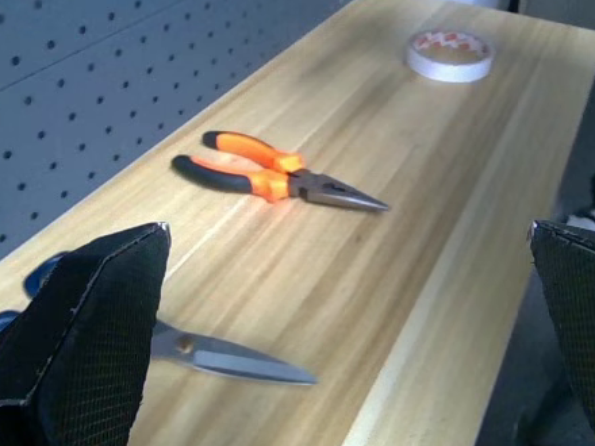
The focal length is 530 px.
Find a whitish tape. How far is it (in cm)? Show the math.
Pixel: (450, 56)
Edge pixels: (407, 50), (490, 62)
Span in pixels = sqrt((490 - 407)**2 + (62 - 50)**2) = 84 px
Real span ~ 8.0 cm
Depth = focal length * real span / span in pixels = 530 * 8.0 / 84 = 50.5 cm
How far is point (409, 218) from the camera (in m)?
0.362
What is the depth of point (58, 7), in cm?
30.4
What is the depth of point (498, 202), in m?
0.374
